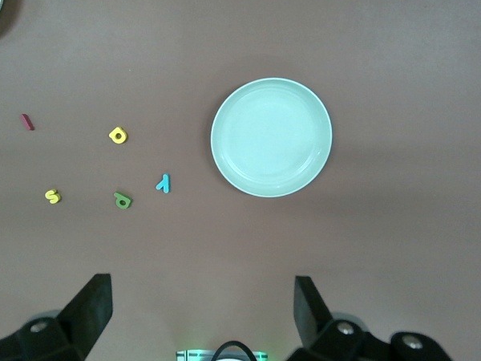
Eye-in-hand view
TCP lateral offset to the blue plate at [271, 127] (centimetres; use signs: + is left):
-9.0
end effector approach distance the blue plate (centimetres):
37.3
